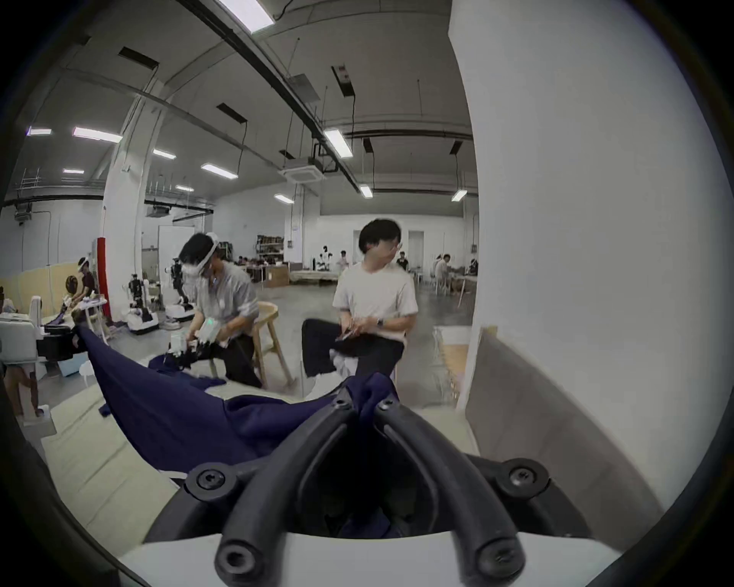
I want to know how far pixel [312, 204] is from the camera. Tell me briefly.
Looking through the camera, pixel [312, 204] is about 8550 millimeters away.

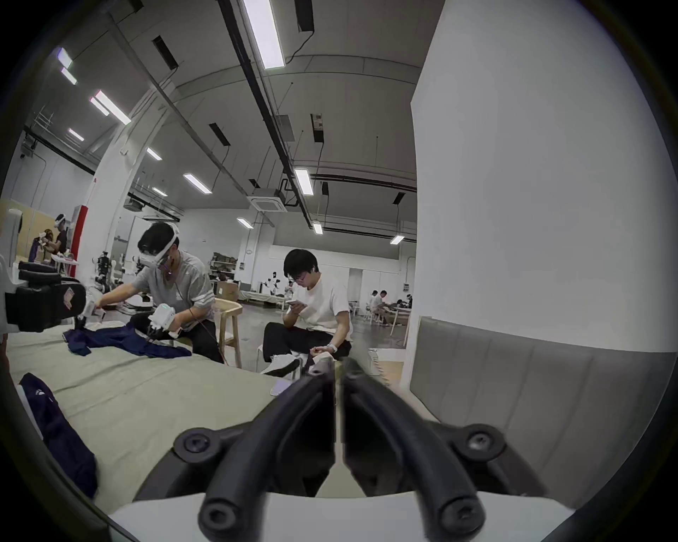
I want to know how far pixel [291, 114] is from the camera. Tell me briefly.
Looking through the camera, pixel [291, 114] is about 4247 millimeters away.

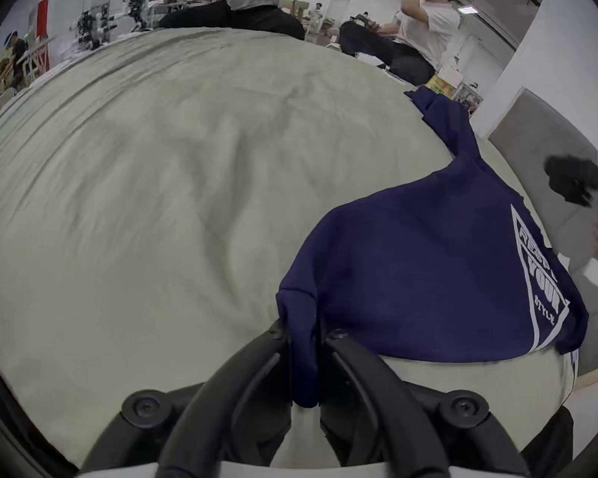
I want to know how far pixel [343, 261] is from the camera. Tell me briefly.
Looking through the camera, pixel [343, 261] is about 129 millimeters away.

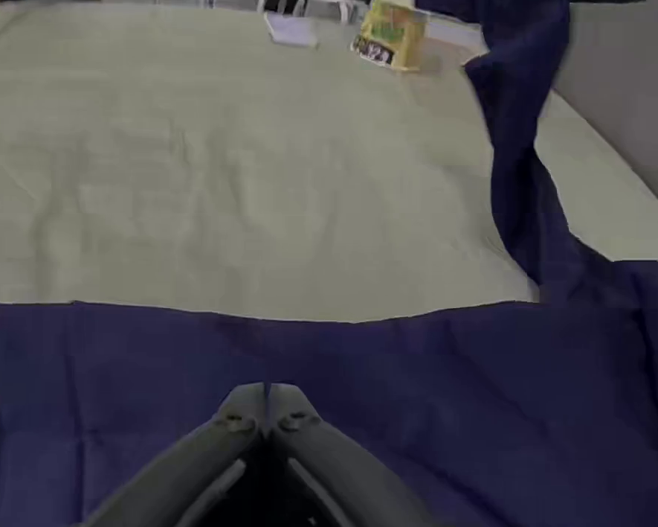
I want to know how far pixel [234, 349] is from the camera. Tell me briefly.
Looking through the camera, pixel [234, 349] is about 219 millimeters away.

